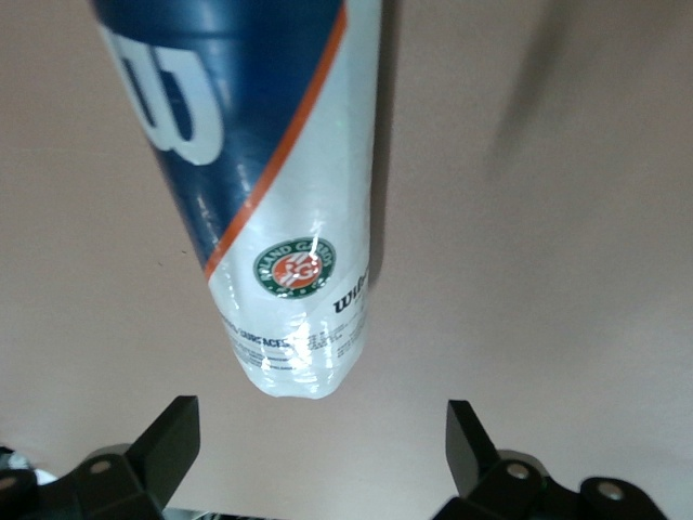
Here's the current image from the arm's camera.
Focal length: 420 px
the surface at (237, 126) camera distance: 100mm
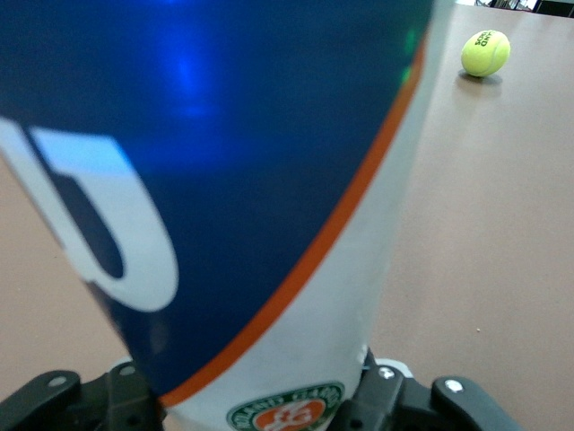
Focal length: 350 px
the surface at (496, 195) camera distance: 349mm
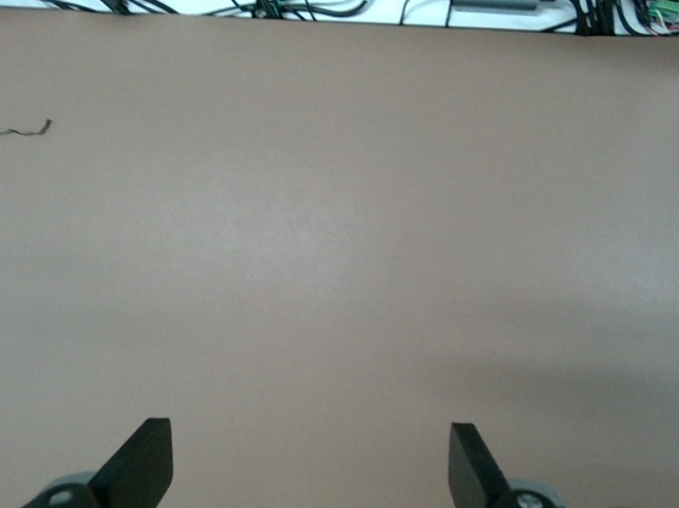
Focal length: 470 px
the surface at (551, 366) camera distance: 525mm
